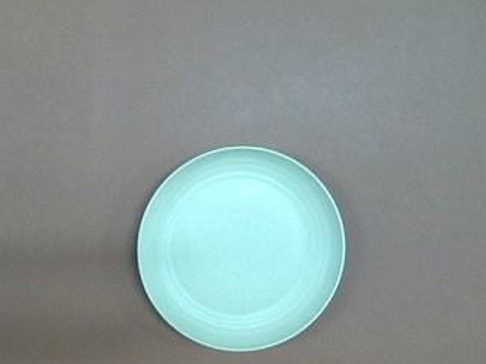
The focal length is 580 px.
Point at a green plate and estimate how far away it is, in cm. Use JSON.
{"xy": [241, 247], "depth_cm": 63.4}
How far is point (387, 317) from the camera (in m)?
0.647
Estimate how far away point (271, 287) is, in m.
0.639
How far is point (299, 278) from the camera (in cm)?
63.6
